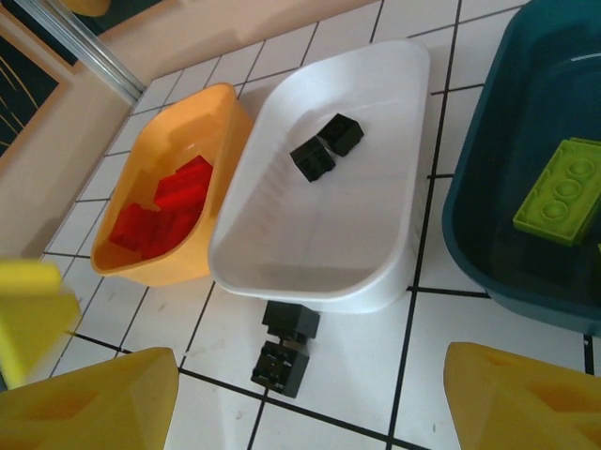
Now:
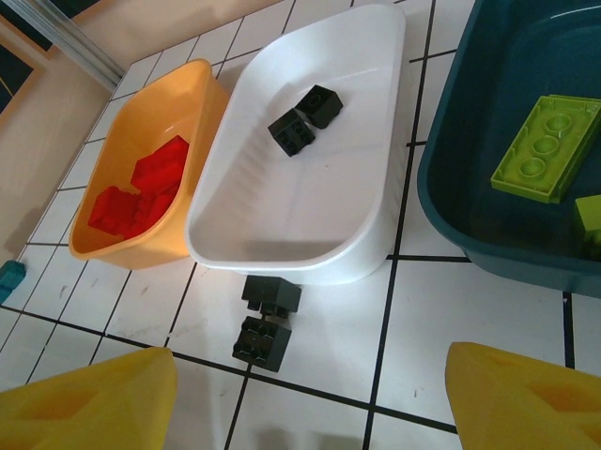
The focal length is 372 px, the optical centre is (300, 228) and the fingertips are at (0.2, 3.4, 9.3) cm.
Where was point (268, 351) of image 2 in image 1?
[286, 377]
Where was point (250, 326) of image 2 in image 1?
[269, 351]
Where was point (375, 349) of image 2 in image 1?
[393, 381]
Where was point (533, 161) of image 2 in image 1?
[556, 204]
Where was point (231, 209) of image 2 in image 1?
[252, 233]
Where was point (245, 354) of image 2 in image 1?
[264, 380]
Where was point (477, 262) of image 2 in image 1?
[497, 299]
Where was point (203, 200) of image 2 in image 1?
[226, 223]
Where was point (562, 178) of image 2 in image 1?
[584, 223]
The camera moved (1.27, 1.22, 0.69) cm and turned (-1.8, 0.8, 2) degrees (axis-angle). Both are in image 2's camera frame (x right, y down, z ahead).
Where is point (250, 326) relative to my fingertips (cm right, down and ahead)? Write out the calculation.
Same point in image 1: (269, 351)
Lens distortion: small
Without the rotation = (269, 351) rotated by (1.8, -0.8, -2) degrees = (268, 339)
Disparity in x = 268 - 250 = 18 px
Pixels from centre = 268 - 300 = -32 px
Depth = (focal length * move right - pixels from centre * move ahead) / disparity = (372 * 1.27 - (-32) * 0.69) / 18 = (472.44 - (-22.08)) / 18 = 494.52 / 18 = 27.5 cm
Right of the camera = (x - centre x) * depth / focal length = (250 - 300) * 27.5 / 372 = -3.7 cm
Down from the camera = (y - centre y) * depth / focal length = (326 - 228) * 27.5 / 372 = 7.2 cm
Offset = (right, down, depth) - fingertips = (-3.7, 7.2, 27.5) - (0.2, 3.4, 9.3) = (-3.9, 3.8, 18.2) cm
If I closed now, would that point be between the fingertips? no
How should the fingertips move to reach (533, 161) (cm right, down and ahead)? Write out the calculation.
Same point in image 1: (556, 204)
Lens distortion: small
Without the rotation = (556, 204) rotated by (1.8, -0.8, -2) degrees = (548, 184)
Disparity in y = 184 - 161 = 23 px
Pixels from centre = 184 - 228 = -44 px
Depth = (focal length * move down - pixels from centre * move ahead) / disparity = (372 * 1.22 - (-44) * 0.69) / 23 = (453.84 - (-30.36)) / 23 = 484.2 / 23 = 21.1 cm
Right of the camera ≈ 13.5 cm
Down from the camera ≈ -3.8 cm
Offset = (right, down, depth) - fingertips = (13.5, -3.8, 21.1) - (0.2, 3.4, 9.3) = (13.3, -7.2, 11.8) cm
If I closed now, would that point be between the fingertips? no
